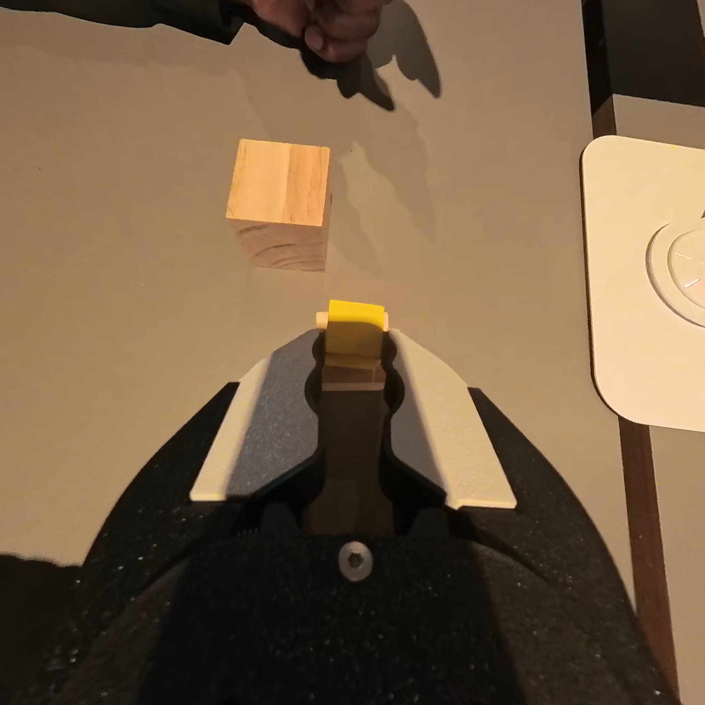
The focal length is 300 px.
**How much distance lies between pixel (x=464, y=73) and pixel (x=693, y=697), point to point in centimetres?**
About 44.1 cm, straight-line.

**Which object lies further away from the lens, pixel (x=693, y=697) or pixel (x=464, y=73)?**
Pixel (x=464, y=73) is further.

**Estimate the distance that separates pixel (x=132, y=179) and pixel (x=337, y=205). Measure in centimetres.**
Close to 14.7 cm.

**is pixel (x=399, y=226) further away than 39 cm from cam
Return a boolean.**
false

**For this image, determine the depth of pixel (x=122, y=330). Measure in centimetres.**
I'd say 19.0 cm.

**how far away is pixel (x=132, y=179) from the camera in this shot
Measure in centimetres.**
Maybe 21.4 cm.

**Which is the more faraway one, pixel (x=569, y=657) or pixel (x=337, y=205)?**
Pixel (x=337, y=205) is farther.

